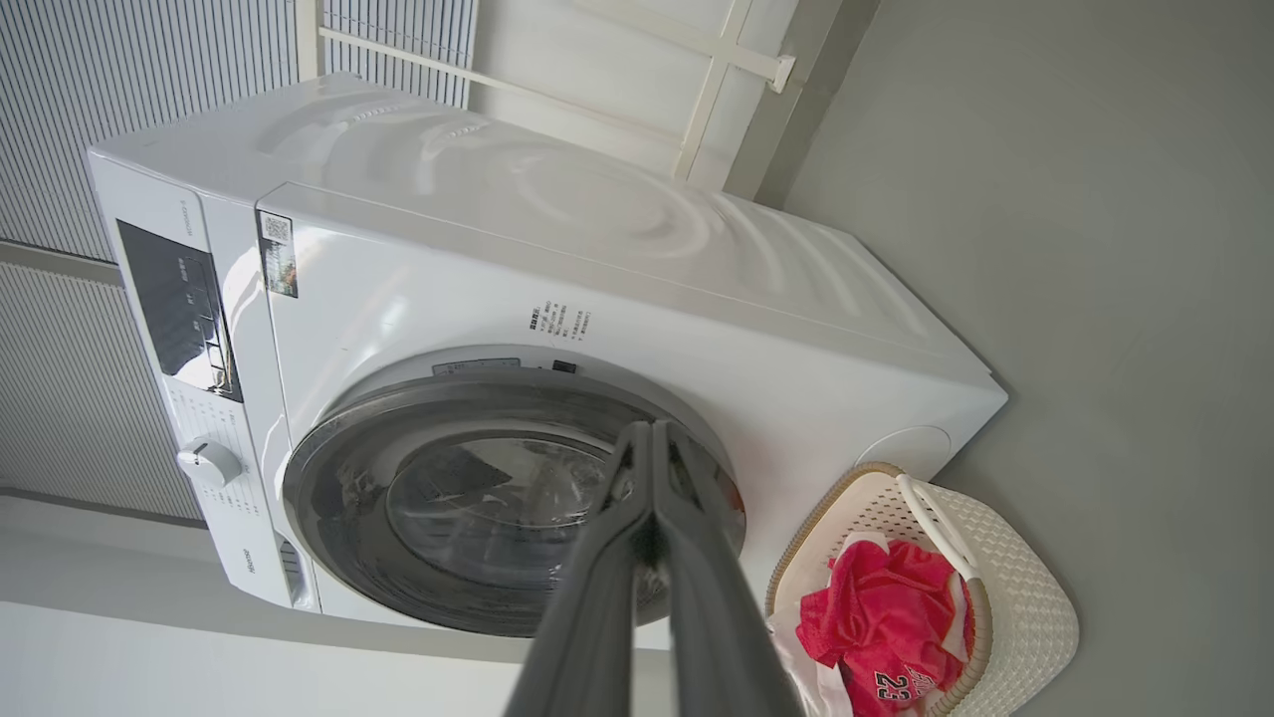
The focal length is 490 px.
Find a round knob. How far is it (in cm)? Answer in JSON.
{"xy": [205, 459], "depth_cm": 46.6}
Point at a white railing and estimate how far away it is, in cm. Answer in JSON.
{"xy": [728, 53], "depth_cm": 105.1}
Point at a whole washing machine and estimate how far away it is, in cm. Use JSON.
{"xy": [435, 295], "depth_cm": 38.5}
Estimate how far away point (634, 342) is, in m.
0.415
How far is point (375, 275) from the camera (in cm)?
37.4
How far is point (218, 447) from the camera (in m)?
0.470
